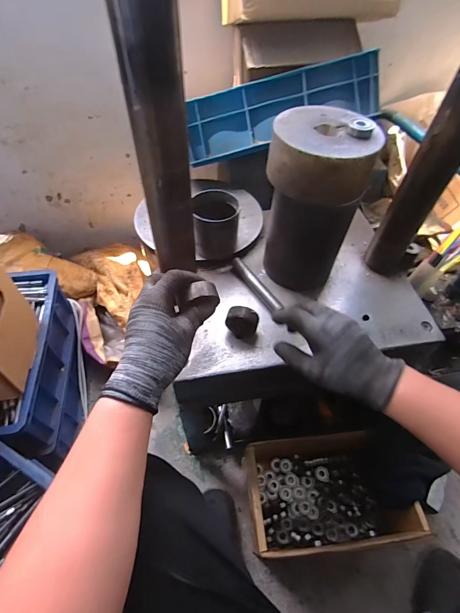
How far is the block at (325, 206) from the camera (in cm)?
53.0
